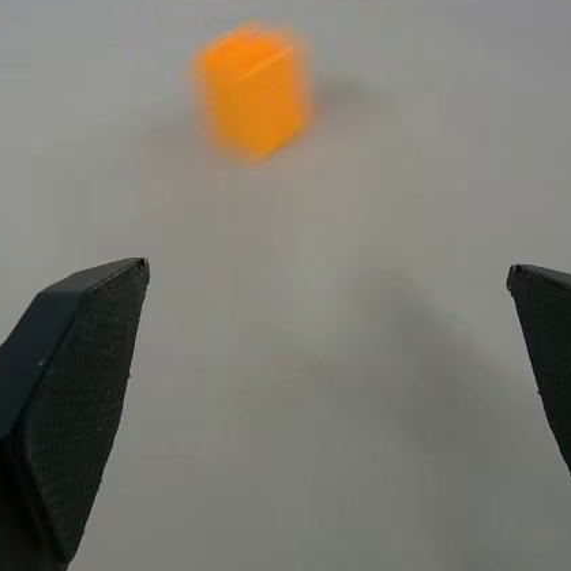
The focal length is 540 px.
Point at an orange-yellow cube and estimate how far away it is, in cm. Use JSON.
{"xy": [252, 68], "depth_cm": 20.3}
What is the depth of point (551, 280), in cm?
8.9
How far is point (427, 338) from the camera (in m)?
0.12
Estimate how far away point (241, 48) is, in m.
0.21
